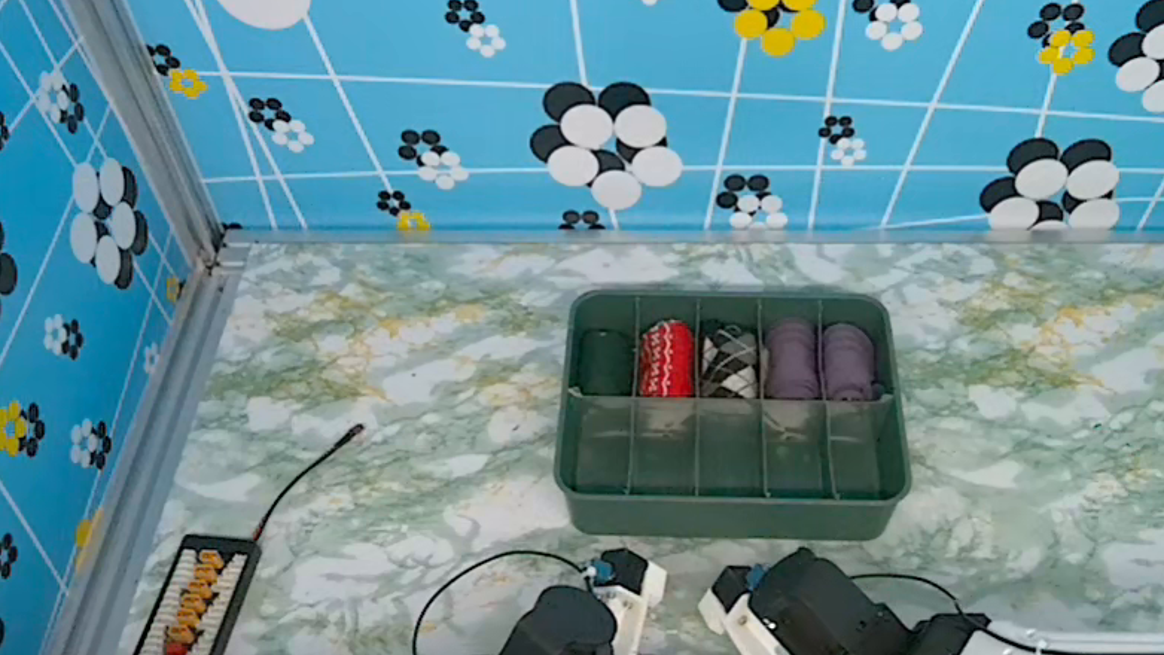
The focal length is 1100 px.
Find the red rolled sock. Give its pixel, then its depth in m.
(669, 349), 1.049 m
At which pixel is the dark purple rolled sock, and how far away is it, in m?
(847, 349), 1.046 m
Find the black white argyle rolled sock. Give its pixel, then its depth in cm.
(728, 352), 104.4 cm
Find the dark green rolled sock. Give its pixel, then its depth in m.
(606, 358), 1.050 m
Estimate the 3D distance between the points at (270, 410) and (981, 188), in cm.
79.8
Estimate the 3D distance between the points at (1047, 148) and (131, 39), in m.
0.937
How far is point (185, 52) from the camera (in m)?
1.075
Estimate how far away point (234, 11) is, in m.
1.047
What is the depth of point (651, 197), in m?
1.227
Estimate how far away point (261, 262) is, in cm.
120.7
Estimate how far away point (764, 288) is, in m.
1.185
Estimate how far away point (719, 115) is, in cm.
115.5
